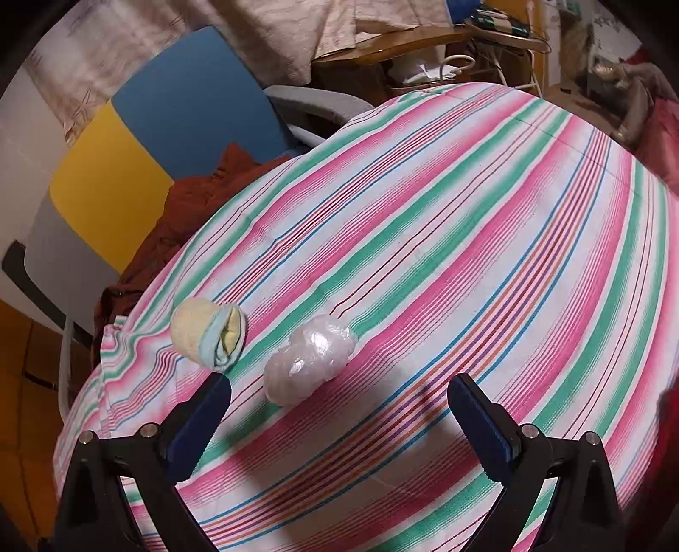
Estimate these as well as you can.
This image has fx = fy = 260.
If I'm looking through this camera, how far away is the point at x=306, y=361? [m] 0.147 m
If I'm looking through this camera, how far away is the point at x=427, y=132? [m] 0.246 m
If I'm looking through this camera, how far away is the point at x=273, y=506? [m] 0.141 m
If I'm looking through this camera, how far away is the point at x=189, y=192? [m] 0.306 m
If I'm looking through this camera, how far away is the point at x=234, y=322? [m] 0.198 m
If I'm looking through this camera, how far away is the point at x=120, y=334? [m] 0.276 m
